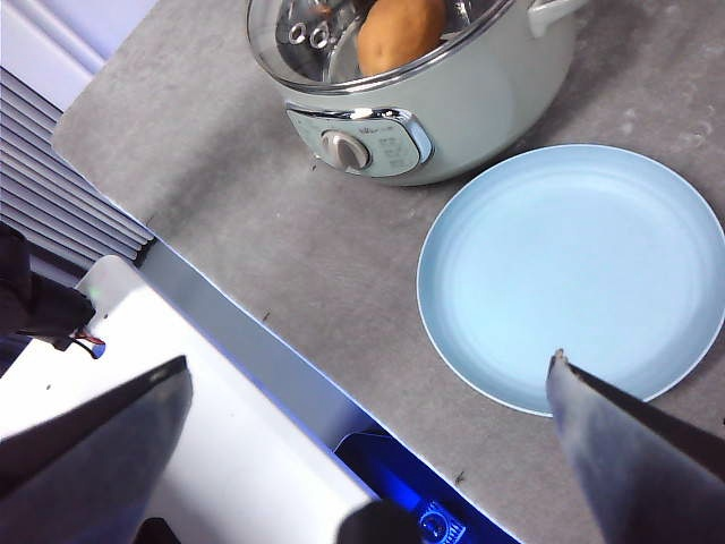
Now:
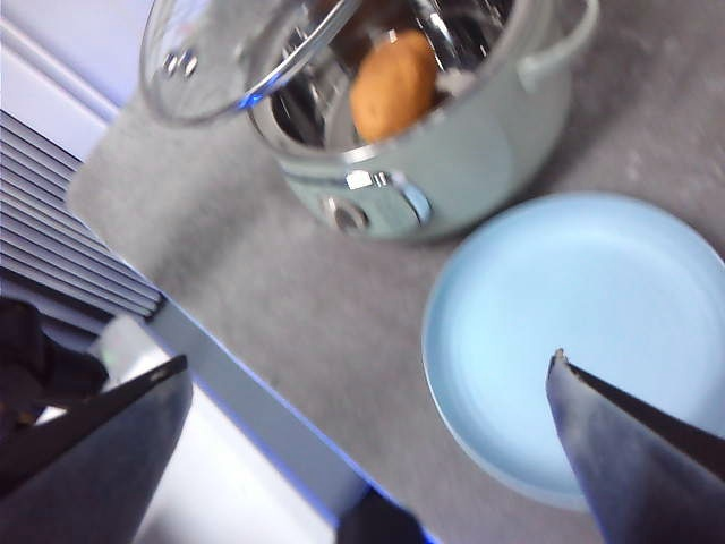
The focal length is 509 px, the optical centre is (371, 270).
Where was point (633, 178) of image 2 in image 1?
[628, 133]
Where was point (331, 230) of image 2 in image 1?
[328, 173]
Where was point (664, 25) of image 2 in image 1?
out of view
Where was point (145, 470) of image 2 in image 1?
on the gripper
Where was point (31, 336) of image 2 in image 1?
[20, 264]
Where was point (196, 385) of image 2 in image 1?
[185, 321]
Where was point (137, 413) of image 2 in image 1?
on the gripper
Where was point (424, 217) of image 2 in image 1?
[426, 156]
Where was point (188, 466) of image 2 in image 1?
hidden
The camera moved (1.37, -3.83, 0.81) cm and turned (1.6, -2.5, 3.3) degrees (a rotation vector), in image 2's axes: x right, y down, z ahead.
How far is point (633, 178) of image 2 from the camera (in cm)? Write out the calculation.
Match in image 1: (628, 133)
Lens distortion: small
With the camera's turn undone = (628, 133) rotated by (-1.6, 2.5, -3.3) degrees = (646, 130)
Parallax in y = 130 − 178 = -48 px
Pixels from centre = 130 − 270 = -140 px
Depth = (focal length × move down − pixels from centre × move ahead) / parallax = (509 × (-3.83) − (-140) × 0.81) / (-48) = (-1949.47 − (-113.4)) / (-48) = -1836.07 / (-48) = 38.3 cm
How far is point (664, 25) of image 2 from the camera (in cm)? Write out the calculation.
Match in image 1: out of view, so can't triangulate
Depth ≈ 42.3 cm
